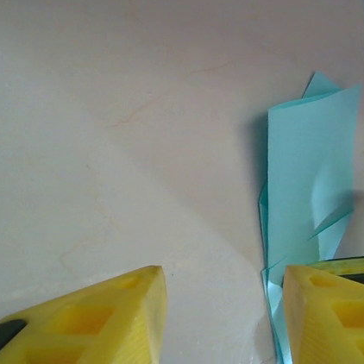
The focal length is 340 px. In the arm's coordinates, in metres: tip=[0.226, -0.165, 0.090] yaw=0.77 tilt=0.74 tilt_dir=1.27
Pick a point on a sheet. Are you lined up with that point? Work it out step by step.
Sheet: at (313, 174)
Going straight down, the gripper lands at: (117, 219)
Gap right in the picture: about 0.138 m
Gap up in the picture: about 0.004 m
Picture right, in the arm's axes = (cos(yaw), sin(yaw)) = (cos(0.77), sin(0.77)) = (0.718, 0.696)
Picture up, in the arm's axes = (-sin(yaw), cos(yaw)) = (-0.696, 0.718)
Move = gap right * picture right + gap up * picture up = 0.138 * (0.718, 0.696) + 0.004 * (-0.696, 0.718) = (0.096, 0.099) m
Target = tip + move = (0.226, -0.165) + (0.096, 0.099) = (0.322, -0.066) m
Length of the move = sqrt(0.096^2 + 0.099^2) = 0.138 m
Lined up (within 0.02 m)? 0.138 >= 0.02, so no
